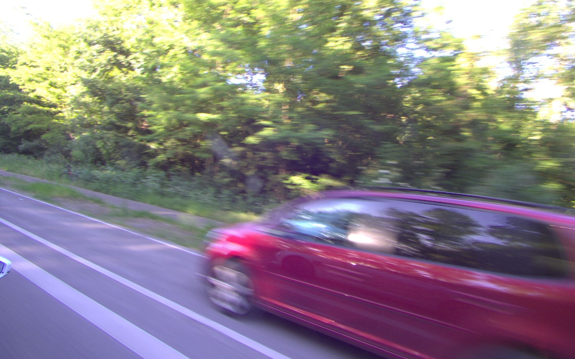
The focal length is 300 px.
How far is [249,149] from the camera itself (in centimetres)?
1394

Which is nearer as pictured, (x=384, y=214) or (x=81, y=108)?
(x=384, y=214)

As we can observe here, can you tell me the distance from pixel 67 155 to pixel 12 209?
20.3 m

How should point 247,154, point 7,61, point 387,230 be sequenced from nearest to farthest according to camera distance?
point 387,230, point 247,154, point 7,61

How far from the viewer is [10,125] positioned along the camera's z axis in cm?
2295

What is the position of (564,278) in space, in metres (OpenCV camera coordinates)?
(2.45, 0.78, 2.64)

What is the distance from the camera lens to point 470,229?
2.38 metres

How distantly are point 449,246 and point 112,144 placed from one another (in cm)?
2100

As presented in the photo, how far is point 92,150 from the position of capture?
1975 centimetres

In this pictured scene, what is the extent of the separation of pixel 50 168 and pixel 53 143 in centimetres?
352

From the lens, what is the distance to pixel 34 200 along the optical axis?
32.5 ft

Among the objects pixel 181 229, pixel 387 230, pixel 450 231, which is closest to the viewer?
pixel 450 231

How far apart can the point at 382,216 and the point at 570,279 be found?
1.44 metres

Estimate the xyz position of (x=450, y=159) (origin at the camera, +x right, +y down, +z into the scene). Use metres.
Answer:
(7.50, -1.26, 13.69)

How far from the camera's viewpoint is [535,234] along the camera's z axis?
2058mm

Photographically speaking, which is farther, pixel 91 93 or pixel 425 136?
pixel 91 93

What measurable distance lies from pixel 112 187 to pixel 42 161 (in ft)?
43.7

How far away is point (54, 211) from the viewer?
840cm

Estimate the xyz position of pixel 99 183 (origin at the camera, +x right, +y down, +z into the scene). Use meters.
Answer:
(-10.48, -0.22, 16.39)

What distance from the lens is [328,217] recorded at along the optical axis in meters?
4.42

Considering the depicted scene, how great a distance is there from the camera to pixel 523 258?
81.1 inches

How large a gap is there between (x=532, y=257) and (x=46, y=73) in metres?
28.4

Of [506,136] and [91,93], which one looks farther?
[91,93]
